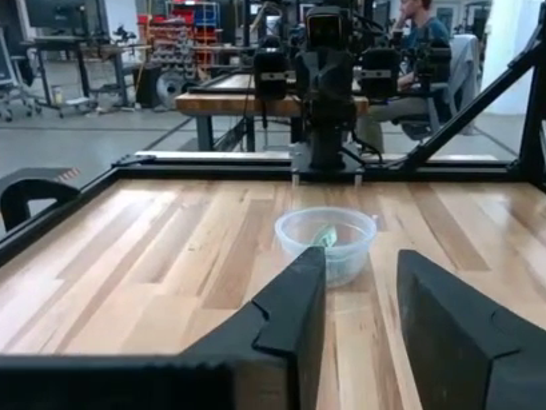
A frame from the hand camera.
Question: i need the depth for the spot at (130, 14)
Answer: Approx. 455.9 cm

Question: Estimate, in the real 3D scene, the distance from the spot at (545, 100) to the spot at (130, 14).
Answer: Approx. 467.5 cm

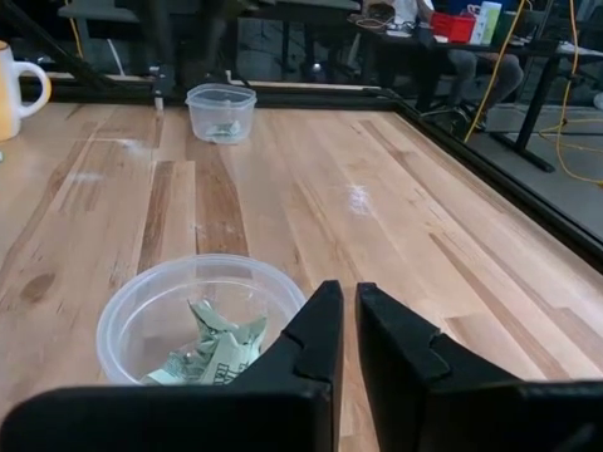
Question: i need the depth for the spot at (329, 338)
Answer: Approx. 7.3 cm

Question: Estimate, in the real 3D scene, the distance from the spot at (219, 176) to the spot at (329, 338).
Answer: Approx. 42.2 cm

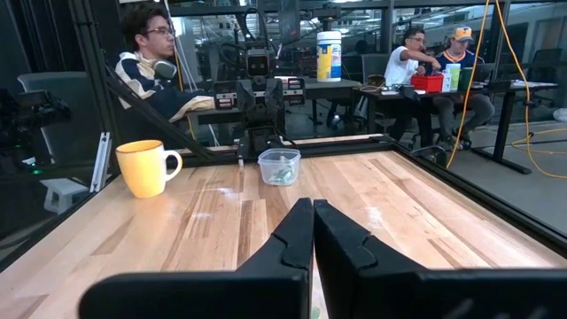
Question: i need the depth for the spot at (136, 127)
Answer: Approx. 73.8 cm

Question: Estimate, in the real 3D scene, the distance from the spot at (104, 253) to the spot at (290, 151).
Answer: Approx. 39.2 cm

